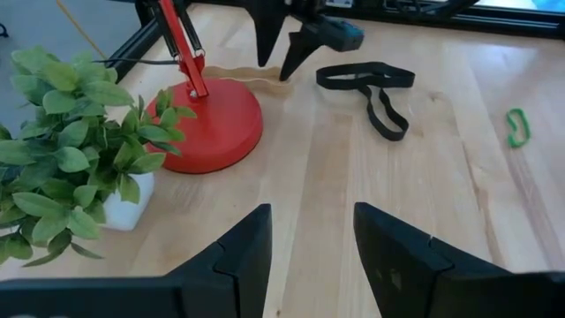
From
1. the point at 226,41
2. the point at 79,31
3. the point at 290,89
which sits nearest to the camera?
the point at 290,89

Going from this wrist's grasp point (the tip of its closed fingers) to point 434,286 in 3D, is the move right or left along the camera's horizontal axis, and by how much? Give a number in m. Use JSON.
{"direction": "right", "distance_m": 0.021}

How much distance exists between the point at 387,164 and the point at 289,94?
169 mm

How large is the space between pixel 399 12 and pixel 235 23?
0.31 m

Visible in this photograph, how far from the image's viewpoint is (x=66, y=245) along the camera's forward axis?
211 mm

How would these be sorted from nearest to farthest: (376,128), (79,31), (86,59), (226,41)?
(86,59), (376,128), (226,41), (79,31)

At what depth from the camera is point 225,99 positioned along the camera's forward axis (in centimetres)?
36.2

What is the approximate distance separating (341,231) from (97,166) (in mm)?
215

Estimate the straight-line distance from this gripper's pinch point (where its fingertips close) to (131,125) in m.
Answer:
0.15

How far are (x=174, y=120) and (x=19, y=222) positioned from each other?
0.12 m

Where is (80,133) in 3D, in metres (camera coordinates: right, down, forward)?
(-0.129, -0.018, 0.180)

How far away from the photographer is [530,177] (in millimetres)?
325

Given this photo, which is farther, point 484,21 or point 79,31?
point 79,31

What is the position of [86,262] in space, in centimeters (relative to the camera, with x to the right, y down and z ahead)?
(-18.4, 9.3, 26.2)

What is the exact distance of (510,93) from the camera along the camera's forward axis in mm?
419

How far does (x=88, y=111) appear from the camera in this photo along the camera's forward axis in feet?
0.59

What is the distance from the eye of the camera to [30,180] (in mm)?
174

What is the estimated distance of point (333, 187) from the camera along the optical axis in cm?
31.5

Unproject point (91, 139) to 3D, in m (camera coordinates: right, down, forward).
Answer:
(-0.128, -0.015, 0.188)

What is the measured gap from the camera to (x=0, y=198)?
175mm

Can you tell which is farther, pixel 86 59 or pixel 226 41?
pixel 226 41

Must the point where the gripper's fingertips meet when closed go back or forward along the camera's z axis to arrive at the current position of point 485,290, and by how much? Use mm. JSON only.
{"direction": "back", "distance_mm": 64}

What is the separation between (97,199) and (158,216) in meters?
0.10

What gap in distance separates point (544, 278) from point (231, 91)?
0.37 m

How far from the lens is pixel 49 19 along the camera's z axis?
228.8cm

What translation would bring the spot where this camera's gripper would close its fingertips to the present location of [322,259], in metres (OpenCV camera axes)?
(0.025, 0.071, 0.156)

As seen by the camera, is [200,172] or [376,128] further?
[376,128]
